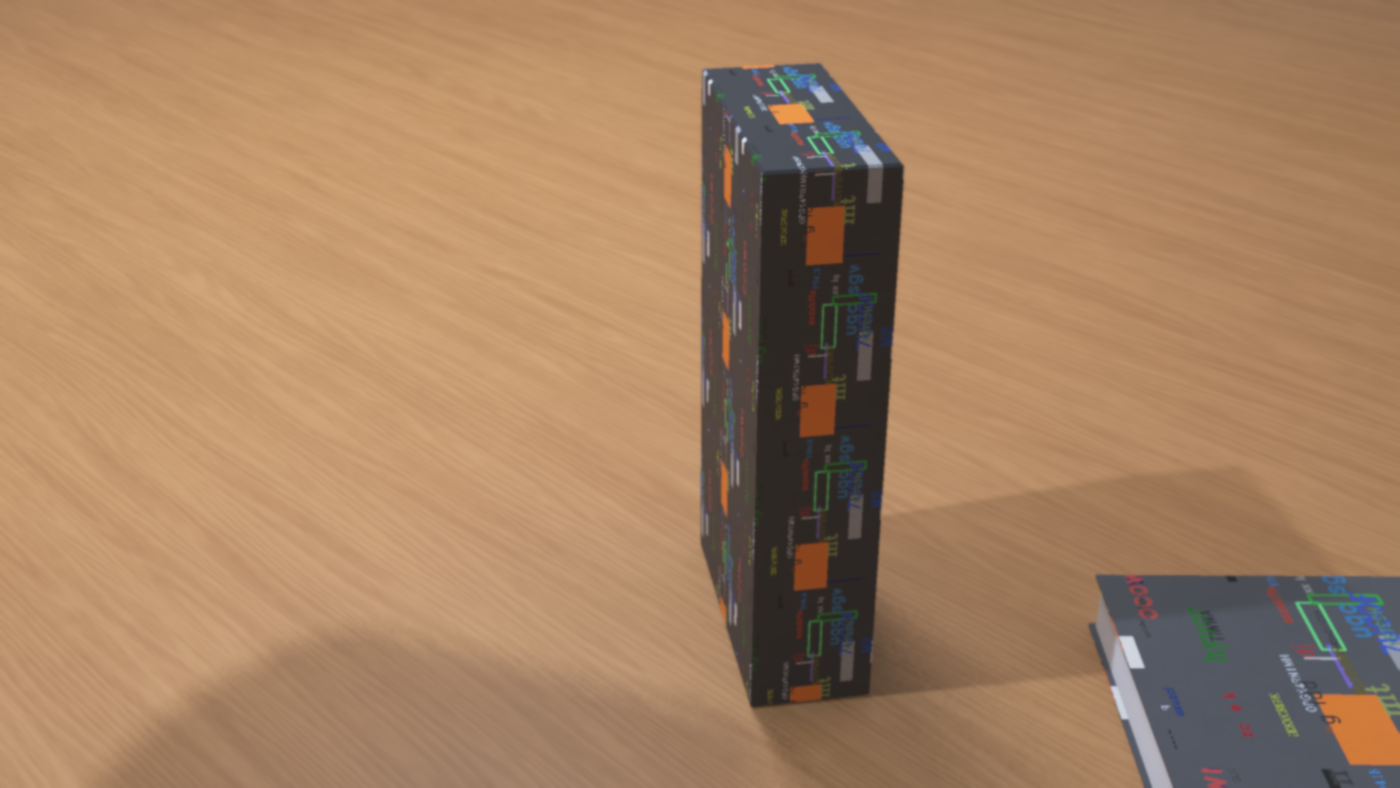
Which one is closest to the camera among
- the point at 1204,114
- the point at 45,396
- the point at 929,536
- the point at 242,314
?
the point at 929,536

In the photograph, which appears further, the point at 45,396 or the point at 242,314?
the point at 242,314

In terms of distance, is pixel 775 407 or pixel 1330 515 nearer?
pixel 775 407

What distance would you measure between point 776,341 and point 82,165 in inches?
24.19

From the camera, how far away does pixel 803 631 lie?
47.3cm

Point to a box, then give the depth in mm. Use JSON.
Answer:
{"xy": [795, 373], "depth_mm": 430}

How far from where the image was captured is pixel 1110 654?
500mm

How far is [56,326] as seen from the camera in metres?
0.72

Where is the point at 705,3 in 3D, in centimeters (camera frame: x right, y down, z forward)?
(0.4, -30.0, 121.5)

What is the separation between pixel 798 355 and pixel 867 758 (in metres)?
0.12

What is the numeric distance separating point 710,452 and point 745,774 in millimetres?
112

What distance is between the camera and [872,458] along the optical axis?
448 mm

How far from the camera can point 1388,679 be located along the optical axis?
0.47 metres

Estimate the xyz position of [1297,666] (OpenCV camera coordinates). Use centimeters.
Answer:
(17.8, 8.1, 47.0)

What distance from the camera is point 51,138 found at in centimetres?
94.0

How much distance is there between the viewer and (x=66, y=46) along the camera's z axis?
110.9 cm

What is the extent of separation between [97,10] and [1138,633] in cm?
99.1

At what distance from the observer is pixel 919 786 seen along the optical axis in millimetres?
454
